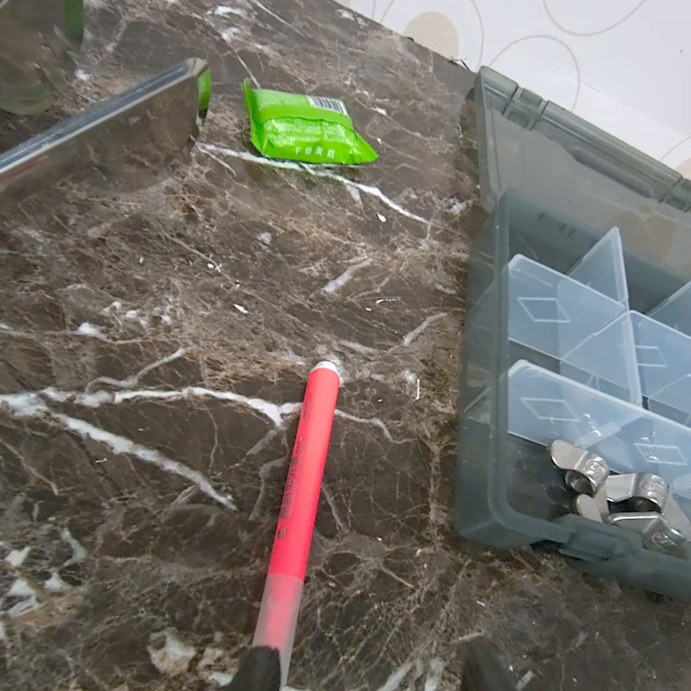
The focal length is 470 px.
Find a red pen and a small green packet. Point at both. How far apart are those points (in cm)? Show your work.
Red pen: at (279, 609), depth: about 18.2 cm
Small green packet: at (302, 128), depth: about 28.9 cm
Gap in the image plane: about 23.5 cm
Depth gap = 28.9 - 18.2 = 10.7 cm
Distance = sqrt(gap in the image plane^2 + depth gap^2) = sqrt(23.5^2 + 10.7^2) = 25.8 cm
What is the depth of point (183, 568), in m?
0.186
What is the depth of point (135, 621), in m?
0.174
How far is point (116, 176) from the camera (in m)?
0.249
